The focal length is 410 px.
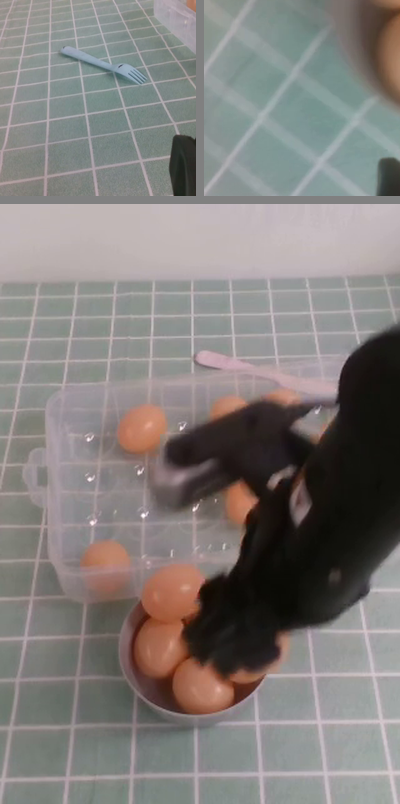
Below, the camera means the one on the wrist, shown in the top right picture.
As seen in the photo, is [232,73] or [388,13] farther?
[232,73]

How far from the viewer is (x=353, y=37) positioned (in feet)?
0.766

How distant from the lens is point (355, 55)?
23.2 cm

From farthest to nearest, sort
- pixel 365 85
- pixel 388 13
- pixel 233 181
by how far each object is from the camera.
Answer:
pixel 233 181, pixel 365 85, pixel 388 13

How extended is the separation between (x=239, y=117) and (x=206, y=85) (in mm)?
30

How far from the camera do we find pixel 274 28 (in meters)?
0.264

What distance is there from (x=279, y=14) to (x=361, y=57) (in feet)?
0.209

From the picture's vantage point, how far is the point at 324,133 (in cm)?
26.4

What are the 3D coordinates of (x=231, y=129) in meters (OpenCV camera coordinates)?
(-0.047, 0.021, 0.279)

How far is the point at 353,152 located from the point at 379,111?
31 mm

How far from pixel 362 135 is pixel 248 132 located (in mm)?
75

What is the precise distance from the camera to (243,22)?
0.879 feet

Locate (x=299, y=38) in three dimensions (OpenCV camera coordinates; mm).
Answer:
(-1, -37, 261)

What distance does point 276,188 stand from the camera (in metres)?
0.277

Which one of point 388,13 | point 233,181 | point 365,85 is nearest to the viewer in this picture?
point 388,13

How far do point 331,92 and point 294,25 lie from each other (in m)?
0.048

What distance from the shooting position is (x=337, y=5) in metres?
0.252

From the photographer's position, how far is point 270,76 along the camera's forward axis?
0.879ft

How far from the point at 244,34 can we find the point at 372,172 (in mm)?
120

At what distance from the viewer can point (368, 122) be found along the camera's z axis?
10.11 inches

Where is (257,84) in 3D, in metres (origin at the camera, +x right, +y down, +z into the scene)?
(-0.029, -0.009, 0.270)

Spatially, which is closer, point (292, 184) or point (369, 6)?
point (369, 6)

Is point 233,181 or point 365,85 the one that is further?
point 233,181
